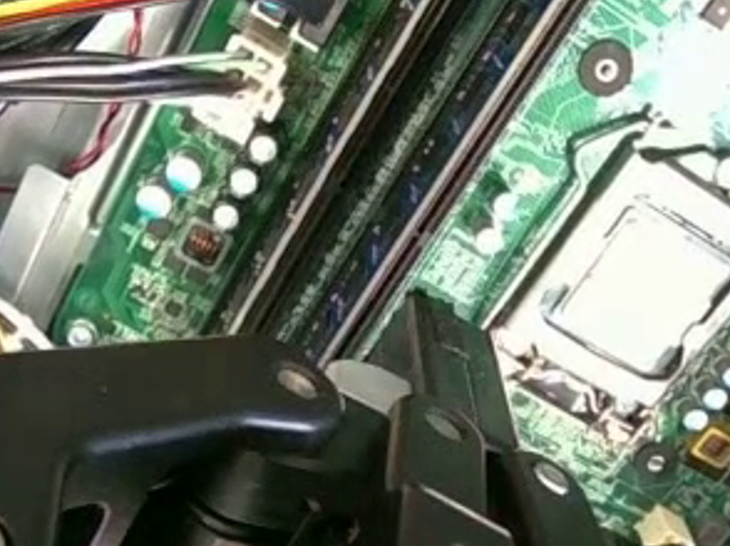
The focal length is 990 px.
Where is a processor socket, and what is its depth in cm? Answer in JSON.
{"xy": [654, 261], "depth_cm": 23.1}
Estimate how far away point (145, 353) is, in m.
0.108
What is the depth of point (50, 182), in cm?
23.1
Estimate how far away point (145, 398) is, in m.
0.102
